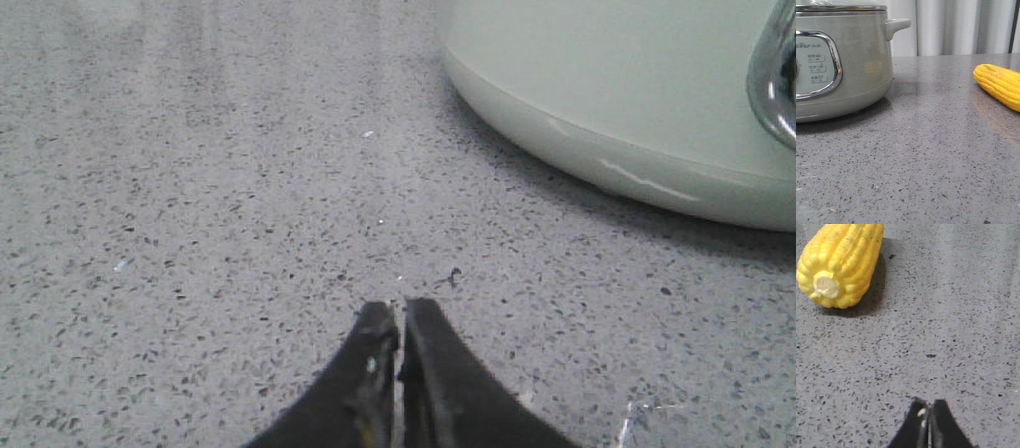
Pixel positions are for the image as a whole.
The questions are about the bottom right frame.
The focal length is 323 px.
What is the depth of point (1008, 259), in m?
0.33
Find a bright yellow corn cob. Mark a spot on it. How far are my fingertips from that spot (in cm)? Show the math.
Where the fingertips would meet: at (931, 422), depth: about 11.7 cm
Bright yellow corn cob: at (841, 254), depth: about 21.9 cm
Forward = object depth - fingertip depth = 21.9 - 11.7 = 10.2 cm
Right of the fingertips: about -5.9 cm
Down from the fingertips: about -8.5 cm
Straight-line distance = sqrt(forward^2 + right^2 + down^2) = sqrt(10.2^2 + (-5.9)^2 + (-8.5)^2) = 14.5 cm
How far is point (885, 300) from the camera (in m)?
0.26
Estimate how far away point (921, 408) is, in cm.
10.6
